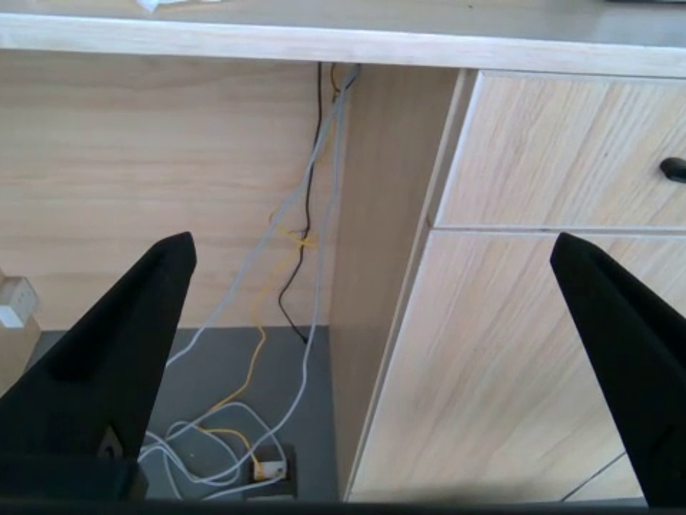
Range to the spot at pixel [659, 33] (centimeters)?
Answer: The spot at pixel [659, 33] sits about 27.0 cm away.
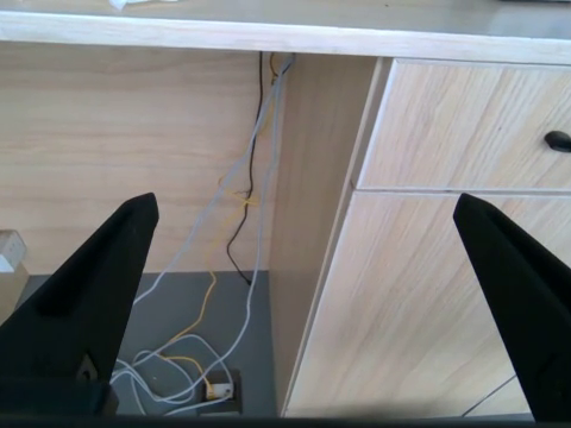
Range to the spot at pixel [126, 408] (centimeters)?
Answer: The spot at pixel [126, 408] sits about 99.7 cm away.
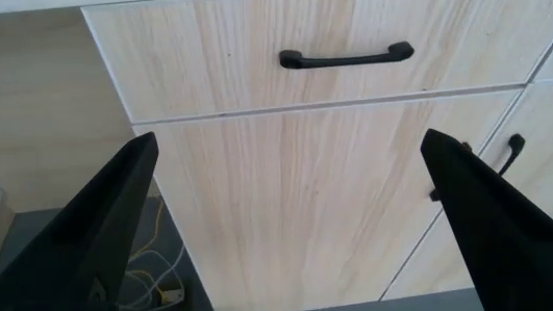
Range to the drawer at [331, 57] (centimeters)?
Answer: The drawer at [331, 57] sits about 33.4 cm away.
